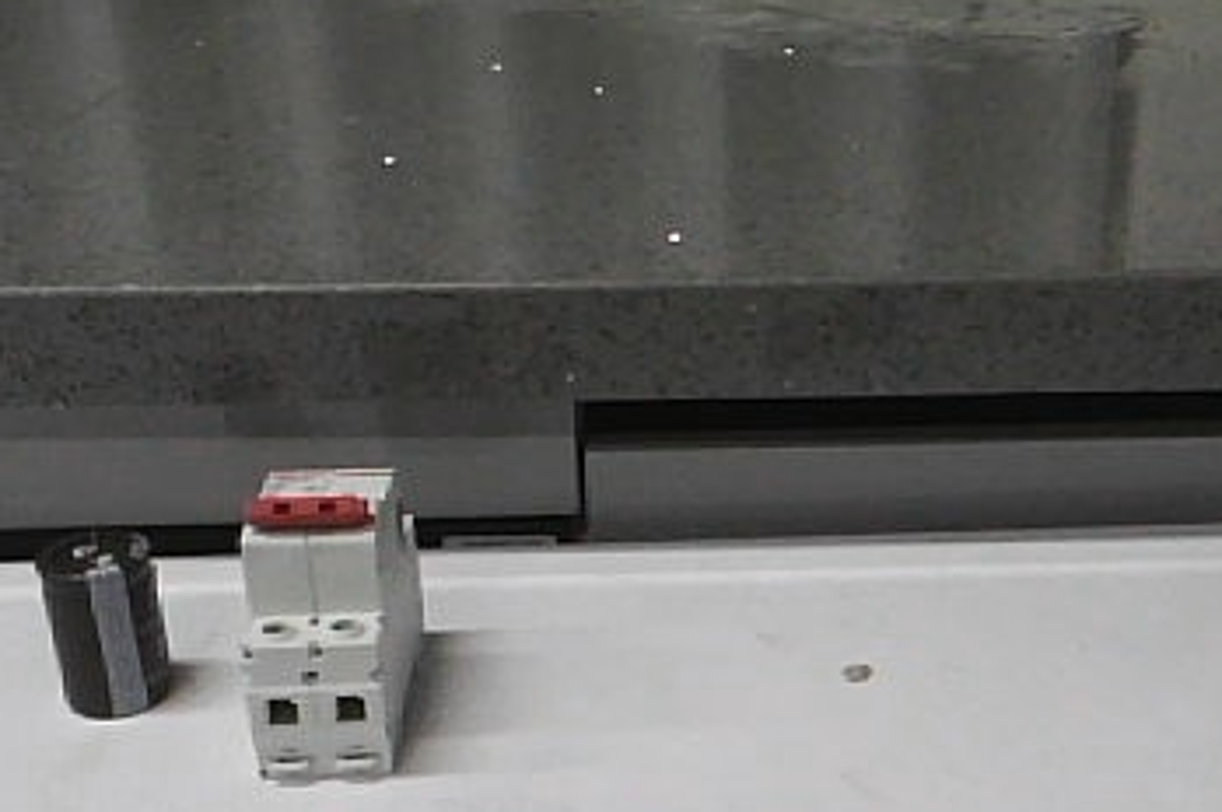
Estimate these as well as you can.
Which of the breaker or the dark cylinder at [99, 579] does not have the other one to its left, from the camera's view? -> the dark cylinder
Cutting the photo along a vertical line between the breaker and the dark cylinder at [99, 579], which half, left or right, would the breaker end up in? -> right
